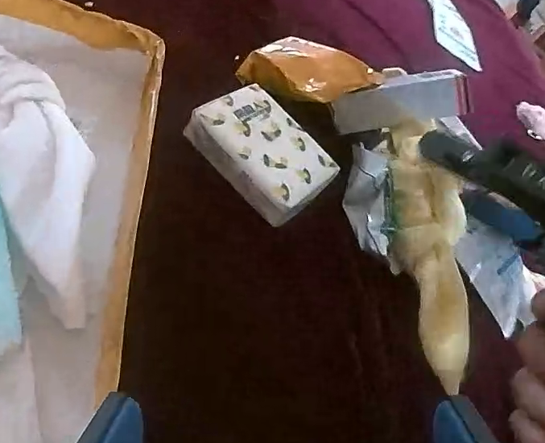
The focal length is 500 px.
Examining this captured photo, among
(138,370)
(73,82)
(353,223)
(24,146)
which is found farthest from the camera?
(353,223)

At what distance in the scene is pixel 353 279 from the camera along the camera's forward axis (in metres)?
0.267

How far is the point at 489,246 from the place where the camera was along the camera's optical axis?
0.998ft

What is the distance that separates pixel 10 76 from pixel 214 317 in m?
0.137

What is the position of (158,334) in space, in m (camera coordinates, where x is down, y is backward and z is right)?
(0.047, -0.199, -0.048)

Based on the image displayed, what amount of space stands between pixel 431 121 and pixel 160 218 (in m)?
0.194

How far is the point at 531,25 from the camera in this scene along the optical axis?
115.79 inches

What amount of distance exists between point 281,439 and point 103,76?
0.206 m

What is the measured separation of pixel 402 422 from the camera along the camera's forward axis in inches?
9.11

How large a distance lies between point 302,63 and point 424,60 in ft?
0.766

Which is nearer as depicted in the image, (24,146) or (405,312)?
(24,146)

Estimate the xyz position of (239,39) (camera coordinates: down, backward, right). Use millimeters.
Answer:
(-130, -338, -24)

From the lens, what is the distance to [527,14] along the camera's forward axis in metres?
2.829

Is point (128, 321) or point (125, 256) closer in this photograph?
point (125, 256)

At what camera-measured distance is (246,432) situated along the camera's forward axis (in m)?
0.193

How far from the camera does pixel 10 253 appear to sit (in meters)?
0.174

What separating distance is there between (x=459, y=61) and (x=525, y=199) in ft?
1.279

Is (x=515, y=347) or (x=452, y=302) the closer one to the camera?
(x=452, y=302)

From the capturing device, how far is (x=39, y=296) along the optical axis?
0.179 m

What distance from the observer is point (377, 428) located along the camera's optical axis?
22.3 centimetres

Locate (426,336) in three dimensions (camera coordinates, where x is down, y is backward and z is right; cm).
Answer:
(6.3, -26.0, 8.5)

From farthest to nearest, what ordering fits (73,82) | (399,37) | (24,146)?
(399,37)
(73,82)
(24,146)

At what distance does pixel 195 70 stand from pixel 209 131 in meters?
0.069
